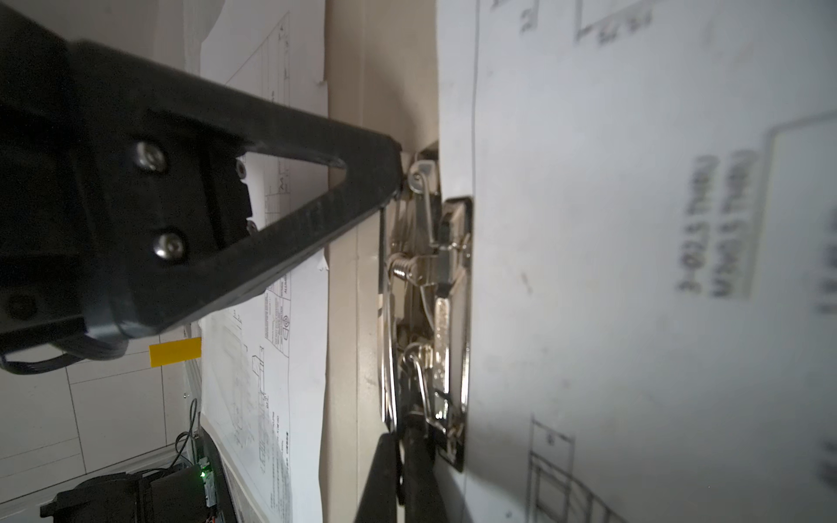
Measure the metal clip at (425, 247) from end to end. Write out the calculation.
True size ≈ 6.8 cm
Edge pixels: (423, 412), (427, 153)
Size in the image = √((427 - 423)² + (412 - 153)²) = 259 px
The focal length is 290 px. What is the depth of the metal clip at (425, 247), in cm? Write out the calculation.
Distance from the camera = focal length · true size / size in the image = 290 · 6.8 / 259 = 7.6 cm
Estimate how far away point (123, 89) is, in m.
0.074
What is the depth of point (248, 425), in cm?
21.3
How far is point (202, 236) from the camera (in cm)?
8.8
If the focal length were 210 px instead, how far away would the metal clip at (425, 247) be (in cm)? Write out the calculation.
Distance from the camera = focal length · true size / size in the image = 210 · 6.8 / 259 = 5.5 cm
